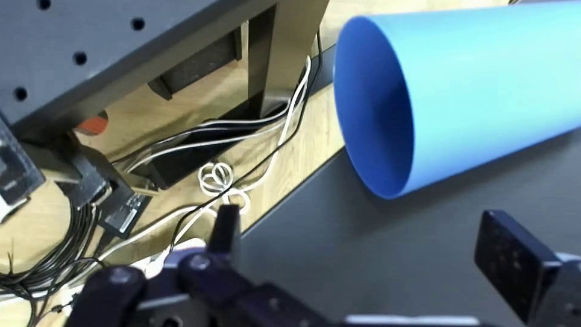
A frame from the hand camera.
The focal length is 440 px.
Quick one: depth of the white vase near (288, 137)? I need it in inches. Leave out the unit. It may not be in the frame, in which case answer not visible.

not visible

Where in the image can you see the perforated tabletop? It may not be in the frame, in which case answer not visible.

(71, 20)

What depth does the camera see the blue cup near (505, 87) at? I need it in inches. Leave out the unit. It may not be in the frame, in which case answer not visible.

7.3

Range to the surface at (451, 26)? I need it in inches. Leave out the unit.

7.4

